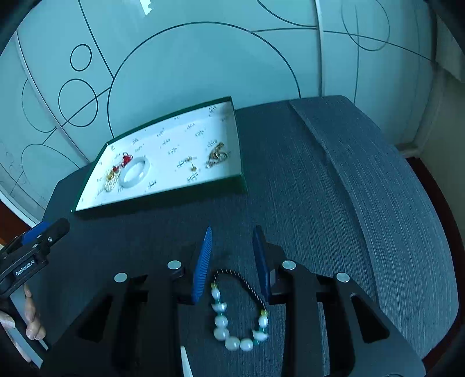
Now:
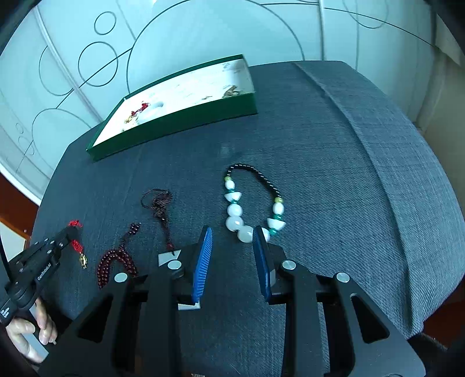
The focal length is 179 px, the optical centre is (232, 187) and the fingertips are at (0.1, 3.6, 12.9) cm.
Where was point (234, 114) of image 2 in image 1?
[221, 194]
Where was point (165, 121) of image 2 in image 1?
[146, 200]
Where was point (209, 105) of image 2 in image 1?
[195, 187]
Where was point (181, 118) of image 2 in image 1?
[165, 197]
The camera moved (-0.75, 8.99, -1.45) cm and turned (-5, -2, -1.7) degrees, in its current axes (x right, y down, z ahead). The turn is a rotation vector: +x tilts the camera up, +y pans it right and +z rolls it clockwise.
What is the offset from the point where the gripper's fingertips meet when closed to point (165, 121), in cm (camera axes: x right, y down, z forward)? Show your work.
Match in image 1: (146, 200)
Lens distortion: too large to triangulate
Depth: about 23.4 cm
Right of the camera: about -9.7 cm
Down from the camera: about -9.5 cm
From the fingertips = (right, down, depth) - fingertips = (-9.7, -9.5, 23.4) - (0.1, 3.6, 12.9) = (-9.8, -13.1, 10.5) cm
If I closed now, would that point be between the fingertips? no
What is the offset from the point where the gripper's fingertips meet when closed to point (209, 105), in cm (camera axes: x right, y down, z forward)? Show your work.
Match in image 1: (195, 187)
Lens distortion: too large to triangulate
Depth: about 21.8 cm
Right of the camera: about -3.0 cm
Down from the camera: about -10.8 cm
From the fingertips = (right, down, depth) - fingertips = (-3.0, -10.8, 21.8) - (0.1, 3.6, 12.9) = (-3.1, -14.4, 8.9) cm
If I closed now, would that point be between the fingertips? no
